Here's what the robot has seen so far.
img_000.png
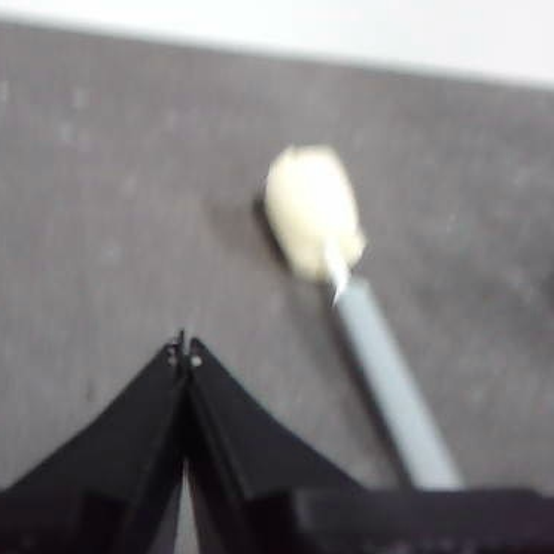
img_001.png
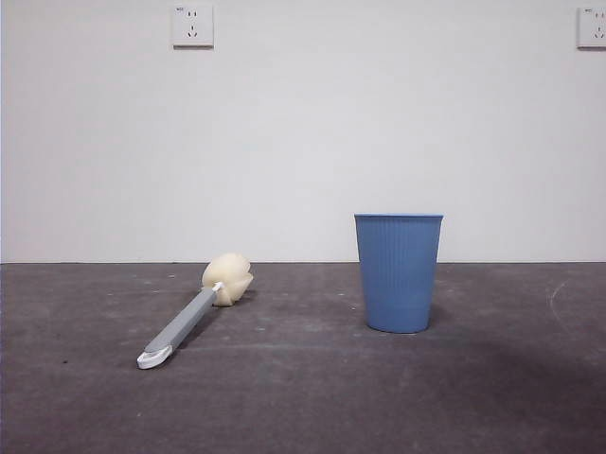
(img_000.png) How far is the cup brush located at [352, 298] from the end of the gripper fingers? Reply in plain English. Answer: About 0.268 m.
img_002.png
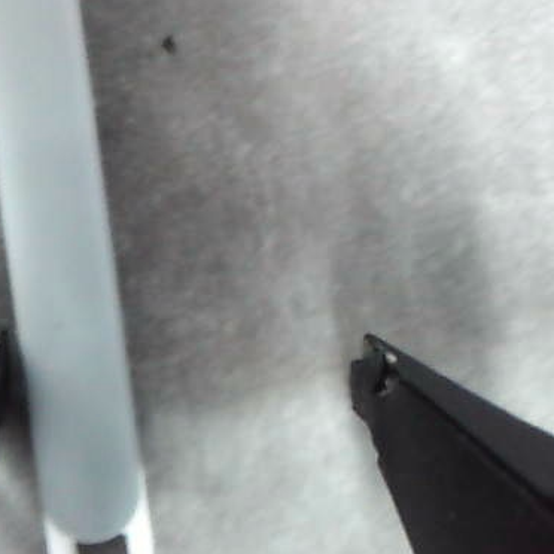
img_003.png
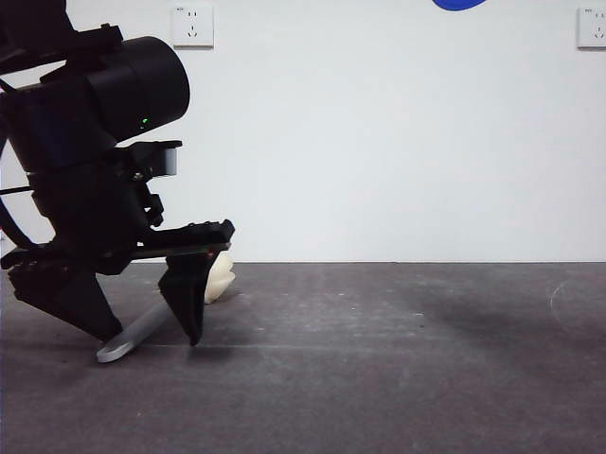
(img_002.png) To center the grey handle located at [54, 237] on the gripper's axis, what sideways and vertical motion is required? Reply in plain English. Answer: Approximately 0.024 m left and 0.025 m up.
